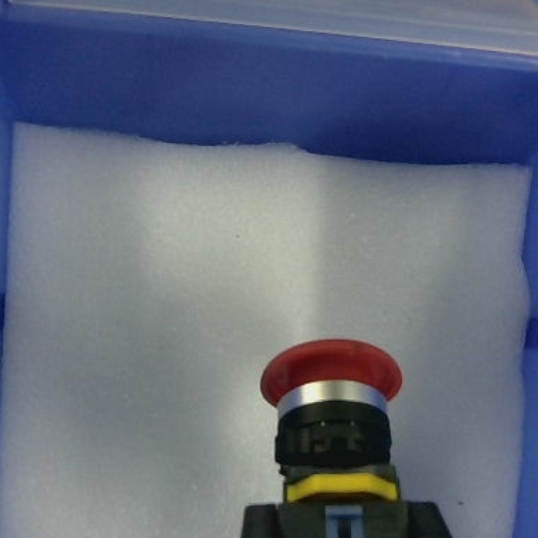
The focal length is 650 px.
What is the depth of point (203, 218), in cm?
22.1
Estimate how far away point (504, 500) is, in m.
0.238
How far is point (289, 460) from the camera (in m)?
0.155
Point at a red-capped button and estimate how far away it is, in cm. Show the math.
Pixel: (324, 358)
Endpoints: (263, 374), (399, 367)
Size in pixels = sqrt((399 - 263)^2 + (374 - 367)^2) = 136 px
True size: about 3.5 cm
Depth = focal length * true size / size in pixels = 650 * 3.5 / 136 = 16.7 cm
